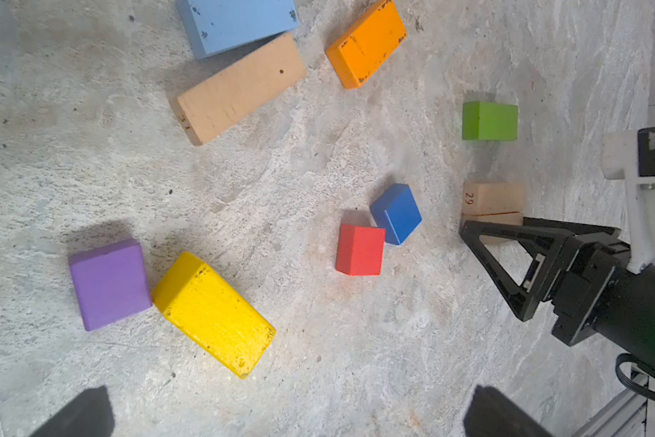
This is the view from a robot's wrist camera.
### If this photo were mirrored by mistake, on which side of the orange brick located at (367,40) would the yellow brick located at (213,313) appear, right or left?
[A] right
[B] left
[A] right

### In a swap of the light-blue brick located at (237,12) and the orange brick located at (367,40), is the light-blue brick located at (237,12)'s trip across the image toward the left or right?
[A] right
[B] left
[A] right

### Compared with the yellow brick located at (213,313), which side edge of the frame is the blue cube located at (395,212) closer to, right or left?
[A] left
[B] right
[B] right

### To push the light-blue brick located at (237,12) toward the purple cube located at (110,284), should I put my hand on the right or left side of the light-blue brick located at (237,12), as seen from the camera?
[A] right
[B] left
[A] right

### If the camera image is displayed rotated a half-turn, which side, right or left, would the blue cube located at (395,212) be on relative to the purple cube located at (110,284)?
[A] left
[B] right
[A] left

